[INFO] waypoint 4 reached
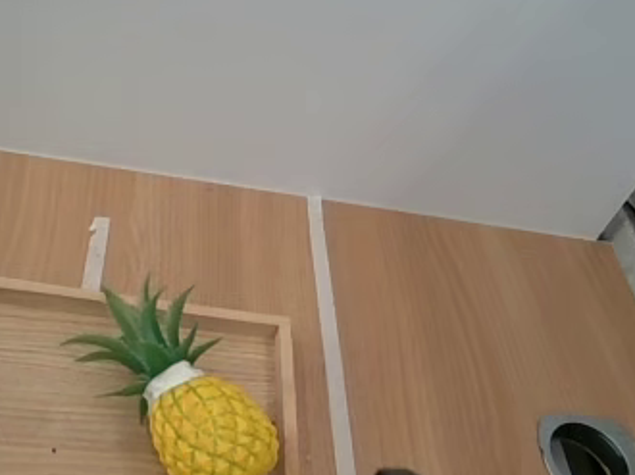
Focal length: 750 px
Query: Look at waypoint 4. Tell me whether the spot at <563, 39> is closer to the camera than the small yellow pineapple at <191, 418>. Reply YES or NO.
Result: NO
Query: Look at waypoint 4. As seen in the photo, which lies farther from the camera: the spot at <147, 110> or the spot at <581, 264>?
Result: the spot at <581, 264>
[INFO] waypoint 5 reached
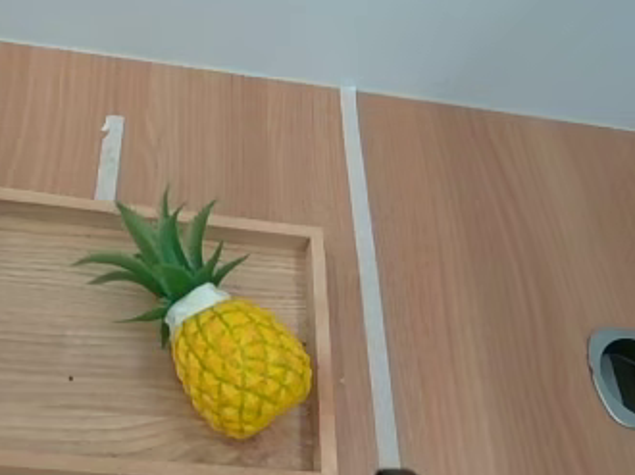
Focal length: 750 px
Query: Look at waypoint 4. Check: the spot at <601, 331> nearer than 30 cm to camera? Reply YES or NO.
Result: NO
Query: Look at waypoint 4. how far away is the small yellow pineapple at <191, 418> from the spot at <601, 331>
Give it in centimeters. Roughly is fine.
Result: around 36 cm
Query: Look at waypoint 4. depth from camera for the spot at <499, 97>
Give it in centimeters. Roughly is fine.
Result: around 57 cm
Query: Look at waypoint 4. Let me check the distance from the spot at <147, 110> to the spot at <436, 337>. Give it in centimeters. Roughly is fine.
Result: around 27 cm
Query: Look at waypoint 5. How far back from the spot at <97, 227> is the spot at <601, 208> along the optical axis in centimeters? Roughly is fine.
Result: around 13 cm
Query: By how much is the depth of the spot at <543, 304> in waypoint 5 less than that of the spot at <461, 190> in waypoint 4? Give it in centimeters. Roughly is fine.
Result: 14 cm
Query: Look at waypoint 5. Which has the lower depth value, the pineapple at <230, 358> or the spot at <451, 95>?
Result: the pineapple at <230, 358>
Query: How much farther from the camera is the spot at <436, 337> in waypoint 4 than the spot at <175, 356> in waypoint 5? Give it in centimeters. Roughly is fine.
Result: 19 cm
